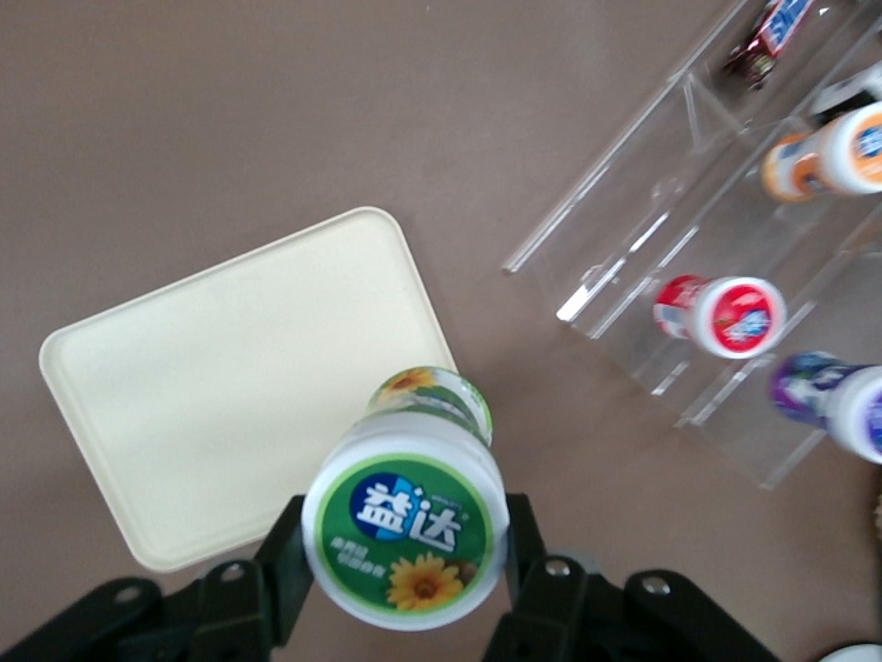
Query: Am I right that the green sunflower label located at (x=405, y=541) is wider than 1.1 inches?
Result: yep
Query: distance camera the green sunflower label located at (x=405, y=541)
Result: 0.135 metres
